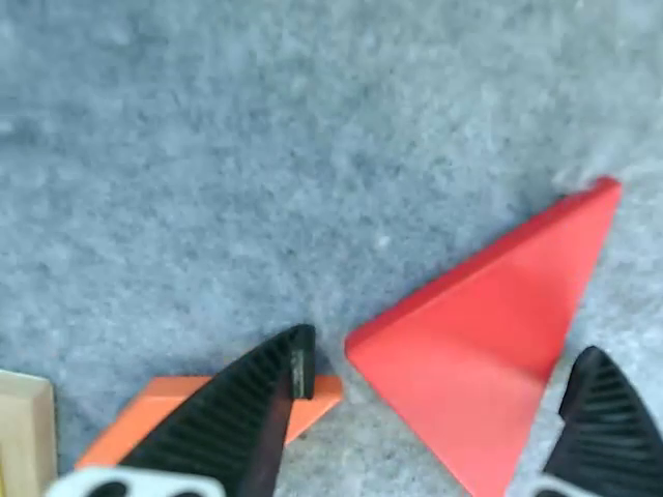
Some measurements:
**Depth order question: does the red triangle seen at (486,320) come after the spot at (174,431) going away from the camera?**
yes

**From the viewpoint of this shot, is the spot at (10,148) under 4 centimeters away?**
no

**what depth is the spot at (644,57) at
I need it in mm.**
90 millimeters

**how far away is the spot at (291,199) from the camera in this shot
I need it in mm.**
102 millimeters

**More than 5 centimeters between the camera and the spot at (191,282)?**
yes

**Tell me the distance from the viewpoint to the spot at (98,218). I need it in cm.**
10.5 centimeters

